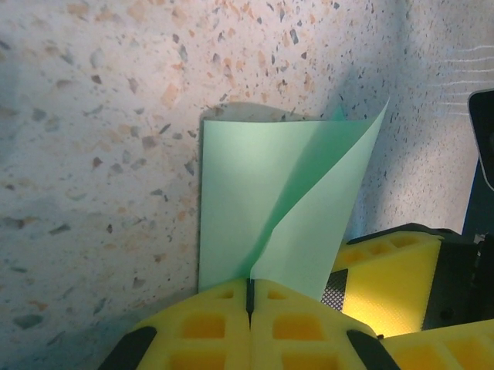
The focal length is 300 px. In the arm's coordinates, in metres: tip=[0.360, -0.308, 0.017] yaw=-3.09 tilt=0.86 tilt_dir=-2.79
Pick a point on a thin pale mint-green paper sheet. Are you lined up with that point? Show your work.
Thin pale mint-green paper sheet: pixel (282, 181)
Going straight down, the gripper lands at: (238, 287)
Error right in the picture ≈ 0.018 m
Error up in the picture ≈ 0.033 m
Picture right, in the arm's axes = (cos(yaw), sin(yaw)) = (cos(-3.09), sin(-3.09)) = (-0.999, -0.052)
Picture up, in the arm's axes = (-sin(yaw), cos(yaw)) = (0.052, -0.999)
Move = error right * picture right + error up * picture up = 0.018 * (-0.999, -0.052) + 0.033 * (0.052, -0.999) = (-0.016, -0.034) m
Goal = tip + move = (0.360, -0.308) + (-0.016, -0.034) = (0.344, -0.342) m
Length of the move = sqrt((-0.016)^2 + (-0.034)^2) = 0.038 m
Lined up (within 0.02 m)? 0.038 >= 0.02, so no
